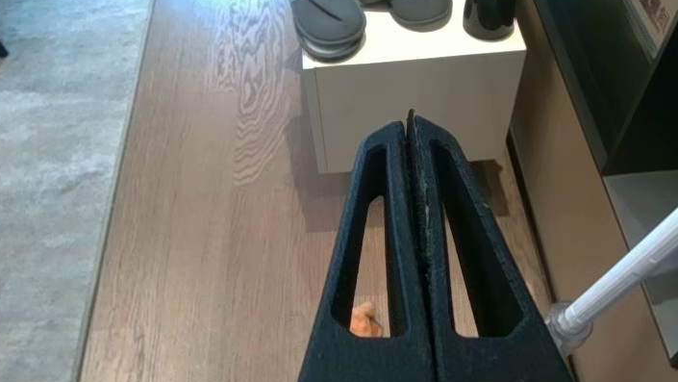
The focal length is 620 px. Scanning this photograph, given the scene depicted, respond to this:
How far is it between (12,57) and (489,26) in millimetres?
1334

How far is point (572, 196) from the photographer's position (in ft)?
3.414

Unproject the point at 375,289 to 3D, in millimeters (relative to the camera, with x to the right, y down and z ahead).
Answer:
(68, 195, 1255)

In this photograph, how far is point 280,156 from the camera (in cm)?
144.7

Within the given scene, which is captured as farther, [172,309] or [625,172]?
[172,309]

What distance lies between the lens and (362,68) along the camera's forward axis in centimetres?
105.1

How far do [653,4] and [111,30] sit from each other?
1.465 m

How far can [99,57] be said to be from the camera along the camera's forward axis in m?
1.678

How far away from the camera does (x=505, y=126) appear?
1.213 metres

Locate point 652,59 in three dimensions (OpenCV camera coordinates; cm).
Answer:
(39.2, -16.6, 75.4)

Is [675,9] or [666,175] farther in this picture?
[666,175]

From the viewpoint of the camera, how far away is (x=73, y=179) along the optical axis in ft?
4.703

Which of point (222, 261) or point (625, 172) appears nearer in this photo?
point (625, 172)

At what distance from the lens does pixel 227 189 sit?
1.398 m

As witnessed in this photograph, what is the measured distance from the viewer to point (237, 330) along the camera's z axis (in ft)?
3.938

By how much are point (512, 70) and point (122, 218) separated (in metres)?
0.880

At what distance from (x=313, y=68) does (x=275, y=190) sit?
41.7 centimetres

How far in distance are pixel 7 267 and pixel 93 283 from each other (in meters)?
0.199

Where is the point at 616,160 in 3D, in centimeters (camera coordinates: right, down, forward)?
(40.3, -4.6, 88.8)

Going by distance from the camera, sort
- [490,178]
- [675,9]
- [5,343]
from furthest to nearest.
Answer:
[490,178] → [5,343] → [675,9]

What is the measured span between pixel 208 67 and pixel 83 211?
0.504 metres

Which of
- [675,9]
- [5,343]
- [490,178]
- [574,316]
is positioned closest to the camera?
[675,9]

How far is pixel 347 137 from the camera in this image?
3.906 feet
